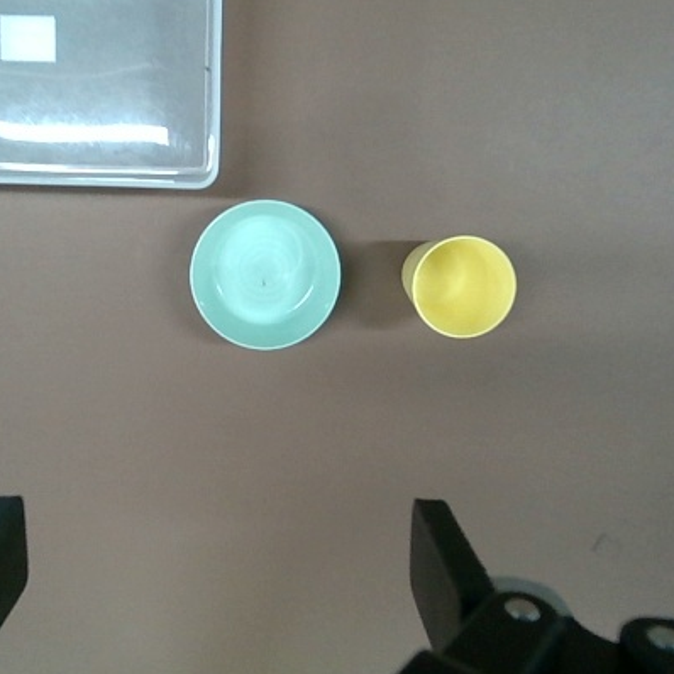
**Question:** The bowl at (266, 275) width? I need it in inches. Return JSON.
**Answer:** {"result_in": 4.9}

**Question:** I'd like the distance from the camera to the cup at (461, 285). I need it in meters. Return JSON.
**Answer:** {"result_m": 0.558}

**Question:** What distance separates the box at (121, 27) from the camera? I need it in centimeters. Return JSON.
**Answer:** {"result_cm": 53.2}

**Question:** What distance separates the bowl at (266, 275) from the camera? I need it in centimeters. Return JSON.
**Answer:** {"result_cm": 56.3}

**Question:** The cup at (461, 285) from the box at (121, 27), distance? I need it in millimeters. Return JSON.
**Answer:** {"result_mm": 354}

